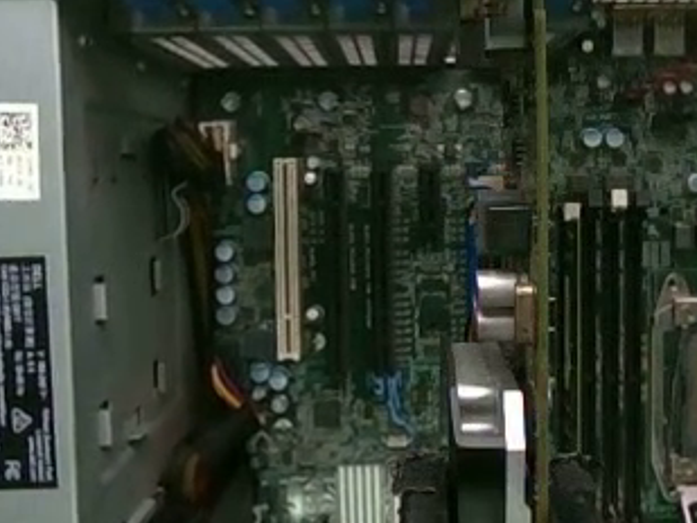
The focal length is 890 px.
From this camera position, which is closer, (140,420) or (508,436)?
(508,436)

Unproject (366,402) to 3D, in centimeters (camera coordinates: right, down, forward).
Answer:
(0.9, 6.2, 39.5)

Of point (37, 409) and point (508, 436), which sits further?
point (37, 409)

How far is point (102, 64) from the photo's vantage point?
10.83 inches

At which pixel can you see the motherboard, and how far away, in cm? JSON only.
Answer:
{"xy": [377, 278], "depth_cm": 38.9}

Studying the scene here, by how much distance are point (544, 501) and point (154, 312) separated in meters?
0.232

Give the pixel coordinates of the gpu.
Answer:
(537, 346)

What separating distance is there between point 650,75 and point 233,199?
18.8 centimetres

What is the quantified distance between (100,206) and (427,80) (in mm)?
163

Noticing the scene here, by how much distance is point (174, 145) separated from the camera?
321 mm

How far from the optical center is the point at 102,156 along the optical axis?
0.910ft

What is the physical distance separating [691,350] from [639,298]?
33 millimetres

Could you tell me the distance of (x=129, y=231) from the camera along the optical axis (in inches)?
12.11

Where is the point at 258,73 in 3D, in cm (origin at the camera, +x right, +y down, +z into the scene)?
(-3.8, -8.1, 38.3)

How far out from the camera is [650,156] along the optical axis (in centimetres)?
37.7

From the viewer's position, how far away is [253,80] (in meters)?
0.384

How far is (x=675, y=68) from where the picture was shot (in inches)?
14.31

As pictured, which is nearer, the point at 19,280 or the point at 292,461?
the point at 19,280

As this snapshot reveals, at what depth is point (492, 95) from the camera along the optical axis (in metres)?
0.379
